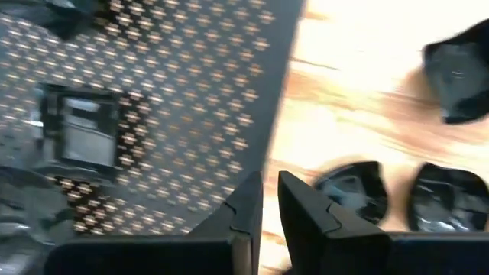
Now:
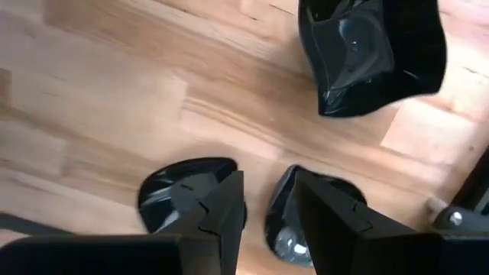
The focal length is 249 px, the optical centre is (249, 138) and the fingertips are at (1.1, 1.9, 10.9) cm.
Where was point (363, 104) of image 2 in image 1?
[476, 113]
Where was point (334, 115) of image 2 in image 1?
[454, 123]
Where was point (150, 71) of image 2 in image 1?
[310, 109]
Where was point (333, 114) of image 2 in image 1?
[454, 122]
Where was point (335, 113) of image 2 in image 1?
[454, 121]
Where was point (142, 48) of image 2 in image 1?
[305, 95]
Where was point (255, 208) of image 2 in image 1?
[397, 198]
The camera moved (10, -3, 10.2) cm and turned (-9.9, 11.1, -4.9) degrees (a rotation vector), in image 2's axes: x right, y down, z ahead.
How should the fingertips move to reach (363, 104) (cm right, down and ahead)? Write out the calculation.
In image 1: (476, 113)
Lens distortion: too large to triangulate
Estimated depth ≈ 19.0 cm
Right of the camera = (x - centre x) * depth / focal length = (363 - 249) * 19.0 / 249 = 8.7 cm
Down from the camera = (y - centre y) * depth / focal length = (104 - 138) * 19.0 / 249 = -2.6 cm
Offset = (right, down, depth) - fingertips = (8.7, -2.6, 19.0) - (1.1, 1.9, 10.9) = (7.6, -4.5, 8.1) cm
Would closing now pinch that exact spot? no
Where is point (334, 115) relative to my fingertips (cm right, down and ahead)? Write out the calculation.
In image 1: (454, 123)
Lens distortion: small
With the camera's turn undone = (454, 123) rotated by (9.9, -11.1, 4.9) degrees = (388, 98)
Parallax in x = 388 - 334 = 54 px
Pixels from centre = 388 - 249 = 139 px
Depth = (focal length * move right - pixels from centre * move ahead) / parallax = (249 * 10 - 139 * 10.2) / 54 = (2490 - 1417.8) / 54 = 1072.2 / 54 = 19.9 cm
Right of the camera = (x - centre x) * depth / focal length = (334 - 249) * 19.9 / 249 = 6.8 cm
Down from the camera = (y - centre y) * depth / focal length = (115 - 138) * 19.9 / 249 = -1.8 cm
Offset = (right, down, depth) - fingertips = (6.8, -1.8, 19.9) - (1.1, 1.9, 10.9) = (5.7, -3.7, 9.0) cm
Would closing now pinch that exact spot? no
